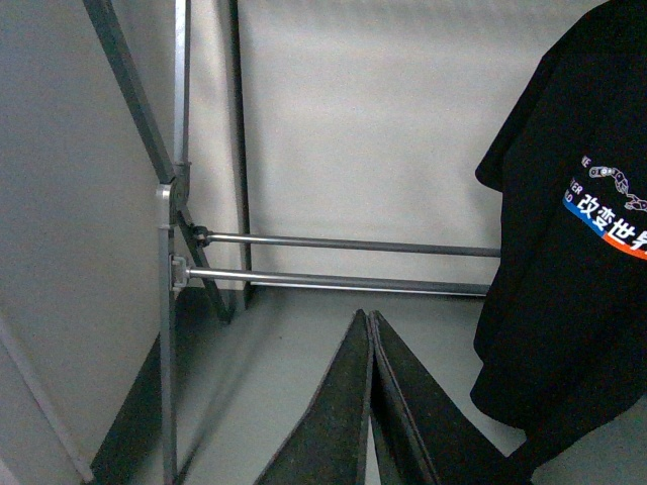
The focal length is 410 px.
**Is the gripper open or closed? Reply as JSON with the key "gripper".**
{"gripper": "closed"}

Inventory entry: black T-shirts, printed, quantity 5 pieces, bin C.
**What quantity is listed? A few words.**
5 pieces

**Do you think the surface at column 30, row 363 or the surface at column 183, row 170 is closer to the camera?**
surface at column 30, row 363

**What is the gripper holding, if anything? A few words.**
Nothing

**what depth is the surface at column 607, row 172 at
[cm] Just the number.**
56.4

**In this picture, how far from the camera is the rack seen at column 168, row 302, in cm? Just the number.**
94.2

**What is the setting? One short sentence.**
It is a plain, pale grey and white area with a metal-railed frame.

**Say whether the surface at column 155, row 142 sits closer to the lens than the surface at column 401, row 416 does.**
No.

